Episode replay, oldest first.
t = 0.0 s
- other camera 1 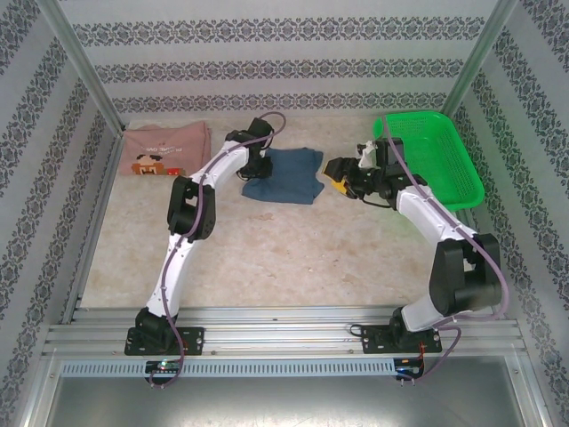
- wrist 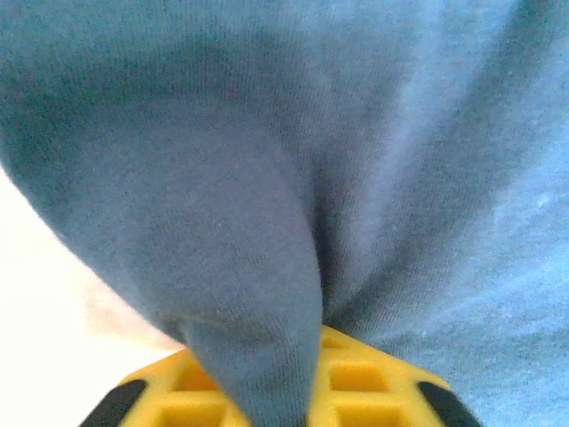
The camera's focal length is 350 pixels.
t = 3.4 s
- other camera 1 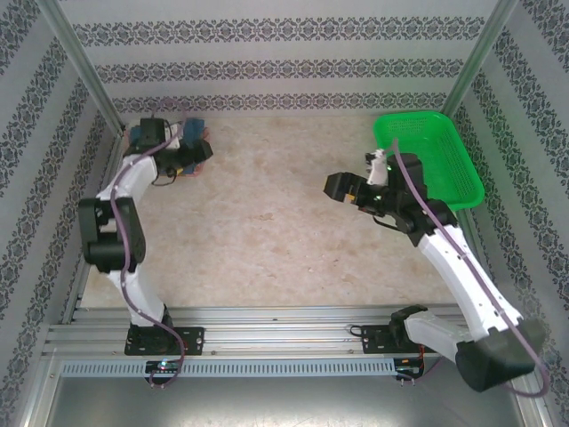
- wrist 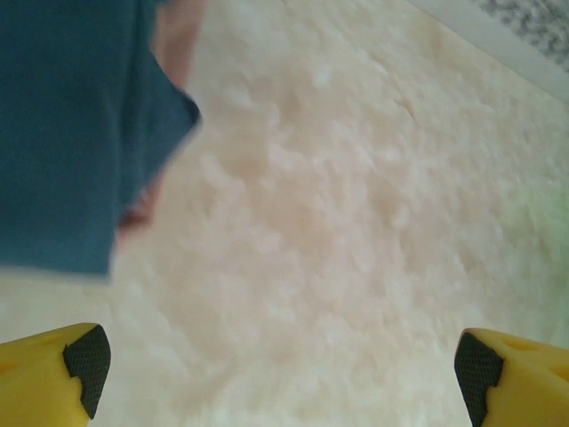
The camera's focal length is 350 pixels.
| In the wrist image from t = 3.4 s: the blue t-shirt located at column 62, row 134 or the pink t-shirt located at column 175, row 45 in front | the blue t-shirt |
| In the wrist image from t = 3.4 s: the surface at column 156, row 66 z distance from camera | 7 inches |
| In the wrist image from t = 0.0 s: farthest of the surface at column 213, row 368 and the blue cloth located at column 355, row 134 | the blue cloth located at column 355, row 134 |
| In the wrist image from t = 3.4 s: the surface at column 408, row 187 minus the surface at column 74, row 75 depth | 7 inches |
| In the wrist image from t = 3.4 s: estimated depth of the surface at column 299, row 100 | 10 inches |
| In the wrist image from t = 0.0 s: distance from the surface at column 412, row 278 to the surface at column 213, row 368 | 2 inches |
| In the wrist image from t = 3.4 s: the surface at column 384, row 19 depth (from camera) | 13 inches |
